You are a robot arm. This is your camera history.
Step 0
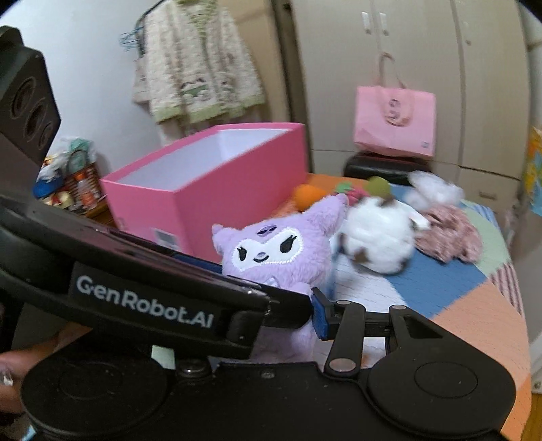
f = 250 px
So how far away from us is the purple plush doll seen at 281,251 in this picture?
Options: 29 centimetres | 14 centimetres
14 centimetres
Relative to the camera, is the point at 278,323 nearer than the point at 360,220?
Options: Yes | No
Yes
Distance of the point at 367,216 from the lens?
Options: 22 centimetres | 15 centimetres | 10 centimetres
22 centimetres
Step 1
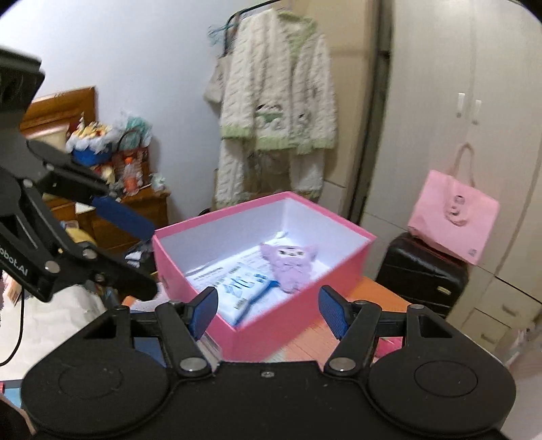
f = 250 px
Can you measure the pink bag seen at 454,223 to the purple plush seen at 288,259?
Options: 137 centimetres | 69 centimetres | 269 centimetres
69 centimetres
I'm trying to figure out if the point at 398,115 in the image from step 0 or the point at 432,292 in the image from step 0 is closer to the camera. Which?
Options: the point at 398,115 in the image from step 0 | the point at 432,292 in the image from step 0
the point at 432,292 in the image from step 0
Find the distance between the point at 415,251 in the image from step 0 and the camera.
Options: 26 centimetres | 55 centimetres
26 centimetres
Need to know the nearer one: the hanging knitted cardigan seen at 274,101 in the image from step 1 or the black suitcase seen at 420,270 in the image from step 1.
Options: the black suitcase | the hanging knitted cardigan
the black suitcase
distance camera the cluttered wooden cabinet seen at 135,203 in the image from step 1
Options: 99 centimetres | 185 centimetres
99 centimetres
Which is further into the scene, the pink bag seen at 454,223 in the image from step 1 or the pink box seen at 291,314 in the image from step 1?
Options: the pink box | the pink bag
the pink bag
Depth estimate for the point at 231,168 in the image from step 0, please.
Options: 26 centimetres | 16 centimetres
26 centimetres
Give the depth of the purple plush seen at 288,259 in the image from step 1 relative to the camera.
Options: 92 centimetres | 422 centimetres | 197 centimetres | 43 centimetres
43 centimetres
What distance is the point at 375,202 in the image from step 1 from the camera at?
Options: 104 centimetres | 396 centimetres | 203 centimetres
104 centimetres
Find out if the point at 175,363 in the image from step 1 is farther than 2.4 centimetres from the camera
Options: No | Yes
Yes
